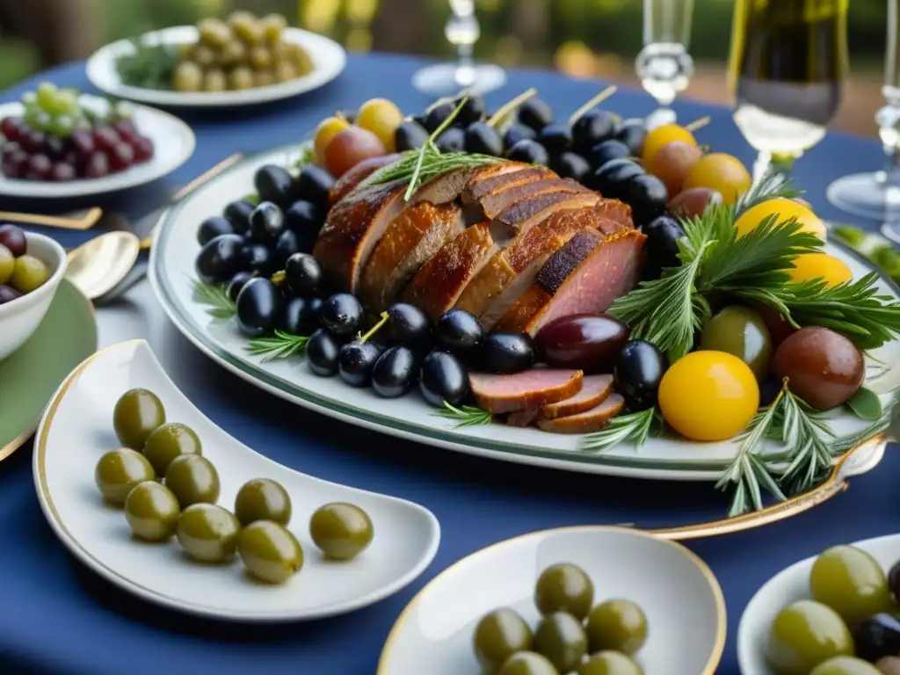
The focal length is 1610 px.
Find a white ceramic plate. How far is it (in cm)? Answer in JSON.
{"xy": [235, 466], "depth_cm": 65.2}
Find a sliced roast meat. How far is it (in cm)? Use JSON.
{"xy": [524, 388], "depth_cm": 67.4}
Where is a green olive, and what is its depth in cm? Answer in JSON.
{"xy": [740, 337], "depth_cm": 68.9}
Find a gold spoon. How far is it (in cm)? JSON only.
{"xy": [103, 262], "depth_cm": 83.9}
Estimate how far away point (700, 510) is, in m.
0.644
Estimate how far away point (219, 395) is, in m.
0.726
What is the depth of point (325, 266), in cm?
78.2
